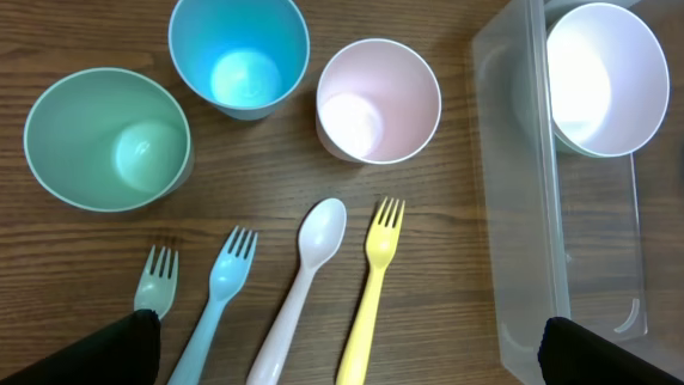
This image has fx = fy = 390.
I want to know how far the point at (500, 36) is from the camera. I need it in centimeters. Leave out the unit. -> 27.7
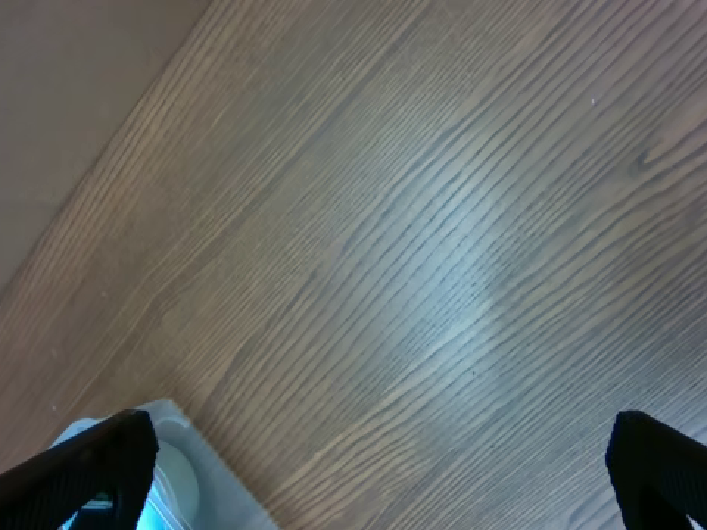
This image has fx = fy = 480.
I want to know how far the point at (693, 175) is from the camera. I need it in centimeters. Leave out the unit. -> 32.5
